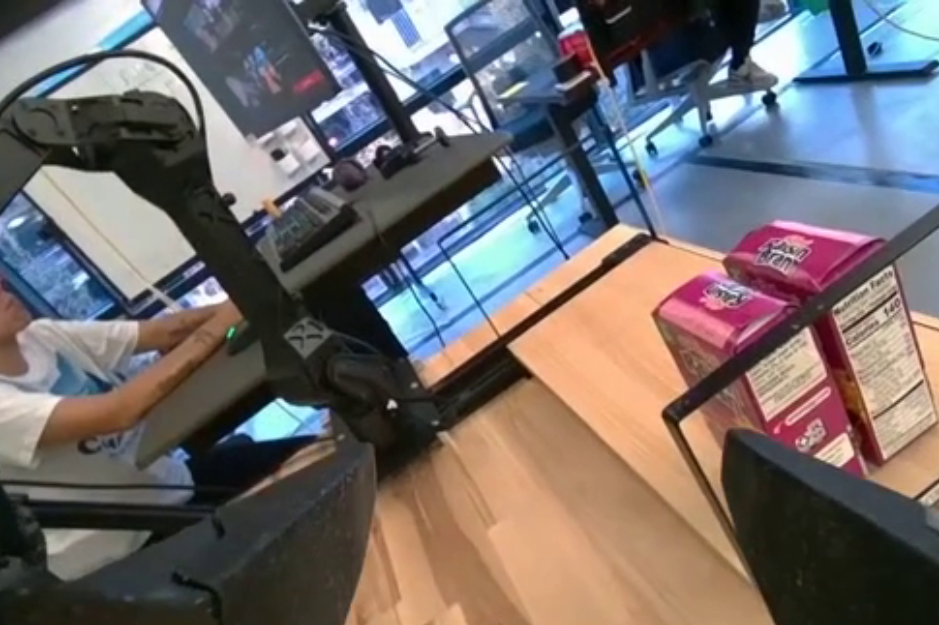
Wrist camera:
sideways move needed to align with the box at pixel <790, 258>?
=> With respect to the gripper tips, the lateral displacement of the box at pixel <790, 258> is 5 in to the right.
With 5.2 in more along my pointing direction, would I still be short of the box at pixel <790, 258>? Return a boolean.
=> True
